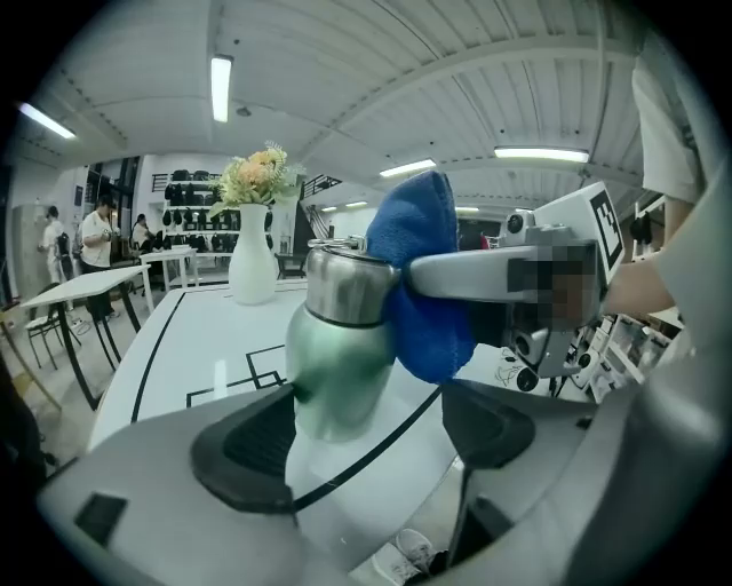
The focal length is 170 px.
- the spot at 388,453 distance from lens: 10.3 cm.
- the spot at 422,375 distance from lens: 10.7 cm.
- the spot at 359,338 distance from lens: 8.3 cm.
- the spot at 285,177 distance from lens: 29.5 cm.
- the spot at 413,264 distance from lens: 10.0 cm.
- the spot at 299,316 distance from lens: 8.4 cm.
